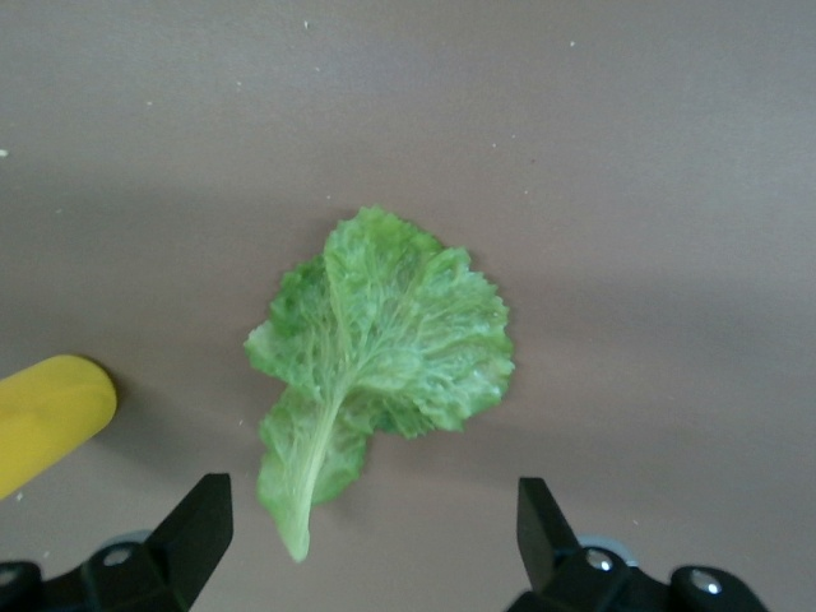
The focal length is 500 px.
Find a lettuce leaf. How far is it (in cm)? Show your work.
Location: (384, 337)
Endpoints: (262, 439), (471, 270)
Size in pixels = √((471 - 262)² + (439 - 270)²) = 269 px
Actual size ≈ 13.4 cm
Distance = focal length × actual size / size in pixels = 500 × 13.4 / 269 = 24.9 cm
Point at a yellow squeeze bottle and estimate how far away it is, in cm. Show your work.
Location: (58, 402)
Endpoints: (12, 375), (66, 454)
Size in pixels = √((66 - 12)² + (454 - 375)²) = 96 px
Actual size ≈ 4.6 cm
Distance = focal length × actual size / size in pixels = 500 × 4.6 / 96 = 24.0 cm
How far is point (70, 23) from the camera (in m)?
0.221
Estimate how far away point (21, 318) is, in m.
0.264
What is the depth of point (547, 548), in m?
0.115
